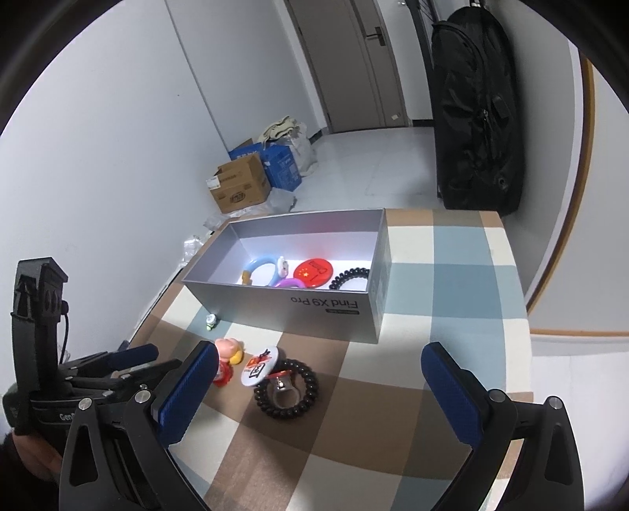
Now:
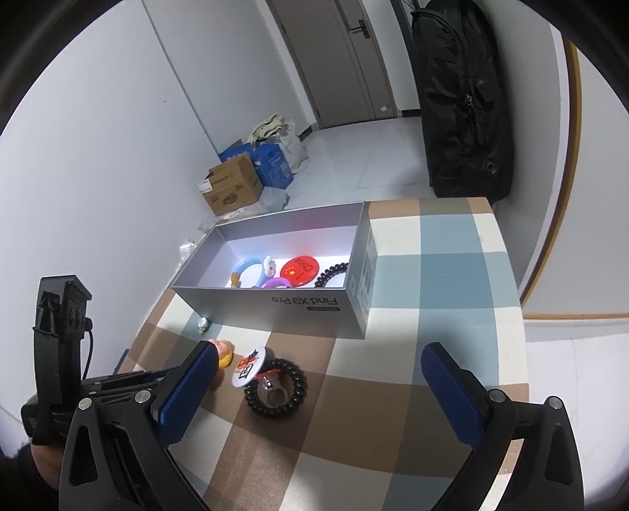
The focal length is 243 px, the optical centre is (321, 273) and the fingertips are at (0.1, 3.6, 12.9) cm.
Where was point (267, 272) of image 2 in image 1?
[281, 272]
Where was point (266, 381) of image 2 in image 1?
[278, 382]
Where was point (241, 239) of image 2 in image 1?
[254, 238]
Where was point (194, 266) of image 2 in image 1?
[206, 261]
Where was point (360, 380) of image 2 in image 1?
[373, 384]
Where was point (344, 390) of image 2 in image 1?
[356, 393]
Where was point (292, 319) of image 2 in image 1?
[306, 320]
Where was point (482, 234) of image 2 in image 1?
[493, 247]
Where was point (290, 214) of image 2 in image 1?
[306, 216]
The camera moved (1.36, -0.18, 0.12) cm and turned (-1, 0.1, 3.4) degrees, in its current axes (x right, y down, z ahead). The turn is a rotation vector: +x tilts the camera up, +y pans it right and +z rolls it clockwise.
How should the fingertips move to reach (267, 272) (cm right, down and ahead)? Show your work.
Same point in image 1: (281, 272)
Lens distortion: too large to triangulate
Depth by eye ≈ 25.6 cm
Right of the camera = (x − centre x) × depth ÷ focal length = (267 − 321) × 25.6 ÷ 243 = -5.7 cm
Down from the camera = (y − centre y) × depth ÷ focal length = (272 − 273) × 25.6 ÷ 243 = -0.1 cm
Offset = (right, down, depth) − fingertips = (-5.7, -0.1, 25.6) − (0.1, 3.6, 12.9) = (-5.8, -3.7, 12.7) cm
If I closed now, would that point be between the fingertips? no
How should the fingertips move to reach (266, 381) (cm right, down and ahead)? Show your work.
Same point in image 1: (278, 382)
Lens distortion: too large to triangulate
Depth by eye ≈ 16.2 cm
Right of the camera ≈ -4.0 cm
Down from the camera ≈ 7.9 cm
Offset = (right, down, depth) − fingertips = (-4.0, 7.9, 16.2) − (0.1, 3.6, 12.9) = (-4.1, 4.3, 3.3) cm
If I closed now, would that point be between the fingertips? no
